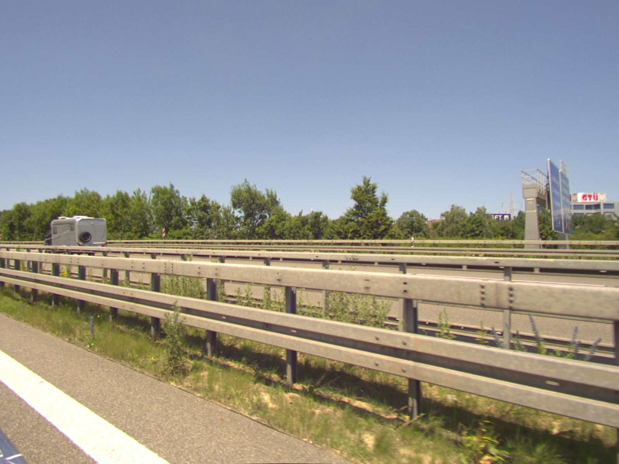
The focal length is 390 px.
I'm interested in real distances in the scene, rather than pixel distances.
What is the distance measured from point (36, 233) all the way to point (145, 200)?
27.3 m

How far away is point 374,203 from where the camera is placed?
28597 millimetres

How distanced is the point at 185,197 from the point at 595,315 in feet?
147

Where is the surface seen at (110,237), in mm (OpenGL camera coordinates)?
(-13668, -385, -25776)

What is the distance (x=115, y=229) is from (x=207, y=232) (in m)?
13.7

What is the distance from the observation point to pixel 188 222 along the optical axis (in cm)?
4575

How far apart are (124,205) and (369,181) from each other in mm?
32876

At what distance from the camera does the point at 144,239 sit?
44.3 metres

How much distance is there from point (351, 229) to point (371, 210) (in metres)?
1.96

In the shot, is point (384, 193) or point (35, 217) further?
point (35, 217)

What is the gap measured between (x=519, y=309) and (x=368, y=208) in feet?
83.4

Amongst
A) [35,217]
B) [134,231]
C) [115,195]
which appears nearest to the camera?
[134,231]

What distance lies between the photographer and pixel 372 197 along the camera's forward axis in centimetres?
2877

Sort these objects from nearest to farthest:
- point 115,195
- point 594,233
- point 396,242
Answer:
point 396,242
point 594,233
point 115,195

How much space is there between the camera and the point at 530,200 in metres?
24.9

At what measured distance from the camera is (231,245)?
32521mm

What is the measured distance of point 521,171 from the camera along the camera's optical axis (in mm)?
25401

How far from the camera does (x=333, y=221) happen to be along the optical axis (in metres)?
30.0

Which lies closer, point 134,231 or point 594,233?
point 594,233

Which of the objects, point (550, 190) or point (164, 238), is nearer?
point (550, 190)

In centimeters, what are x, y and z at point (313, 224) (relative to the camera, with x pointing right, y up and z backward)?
(30, 62, -3075)

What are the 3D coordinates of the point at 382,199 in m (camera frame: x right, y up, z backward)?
(5.24, 2.28, -28.40)

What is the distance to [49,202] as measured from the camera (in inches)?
2502
